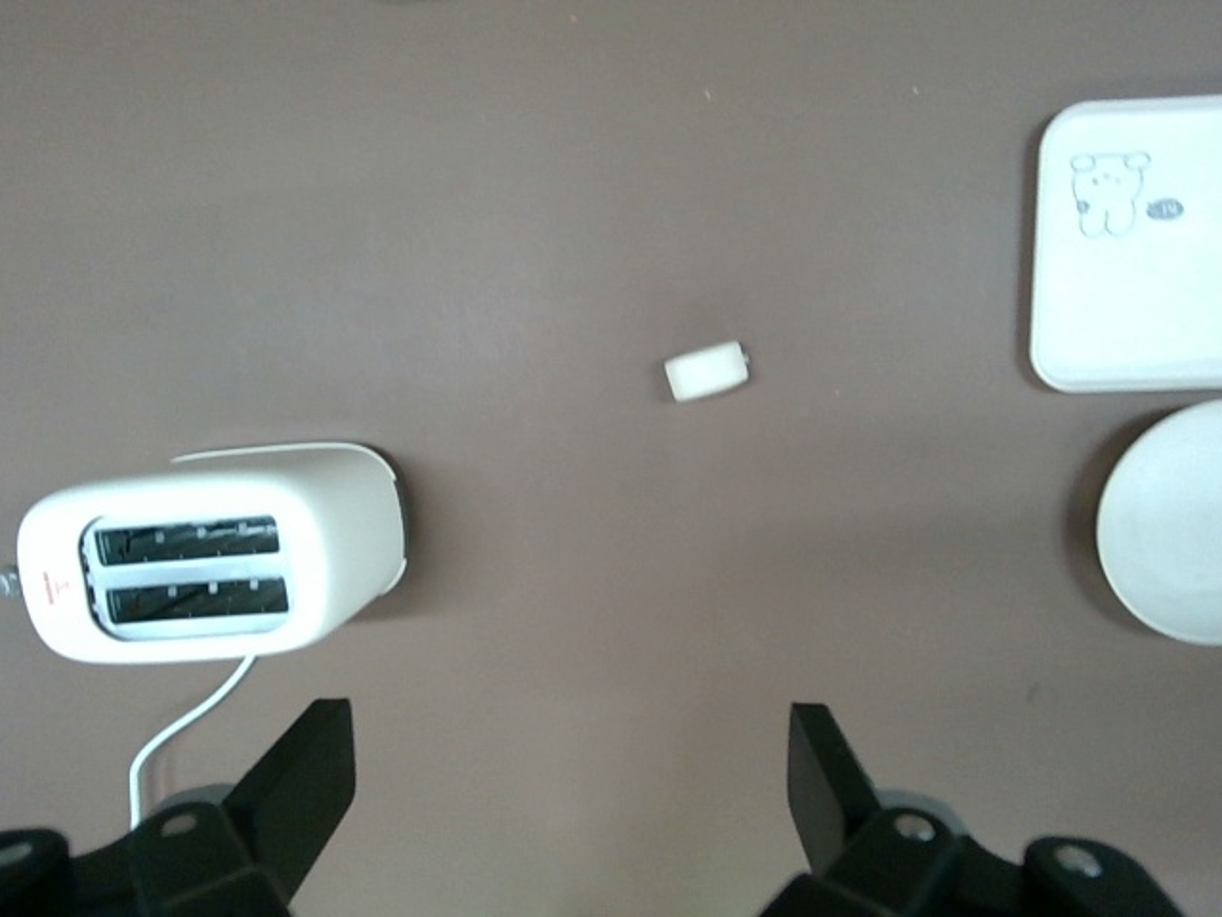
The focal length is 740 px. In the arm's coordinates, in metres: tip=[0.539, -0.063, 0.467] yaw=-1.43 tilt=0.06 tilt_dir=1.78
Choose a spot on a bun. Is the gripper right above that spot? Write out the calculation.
Bun: at (705, 373)
Going straight down, the gripper lands at: (637, 488)
Error right in the picture ~ 0.057 m
Error up in the picture ~ 0.095 m
Picture right, in the arm's axes = (cos(yaw), sin(yaw)) = (cos(-1.43), sin(-1.43)) = (0.140, -0.990)
Picture up, in the arm's axes = (-sin(yaw), cos(yaw)) = (0.990, 0.140)
Move = error right * picture right + error up * picture up = 0.057 * (0.140, -0.990) + 0.095 * (0.990, 0.140) = (0.102, -0.043) m
Goal = tip + move = (0.539, -0.063) + (0.102, -0.043) = (0.641, -0.106) m
Distance to move = sqrt(0.102**2 + (-0.043)**2) = 0.111 m
Lined up (within 0.02 m)? 0.111 >= 0.02, so no
